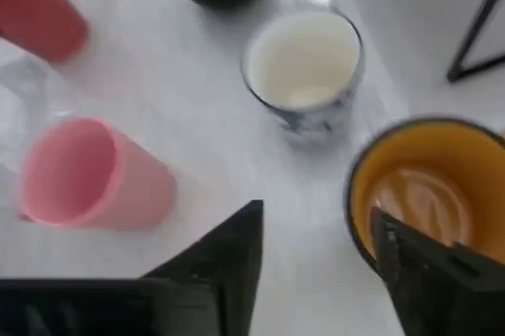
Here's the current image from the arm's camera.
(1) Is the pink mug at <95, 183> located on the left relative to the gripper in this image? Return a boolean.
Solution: true
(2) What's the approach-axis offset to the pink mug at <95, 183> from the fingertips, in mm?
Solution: about 188 millimetres
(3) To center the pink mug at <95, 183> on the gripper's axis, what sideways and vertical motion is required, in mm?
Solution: left 189 millimetres, then down 79 millimetres
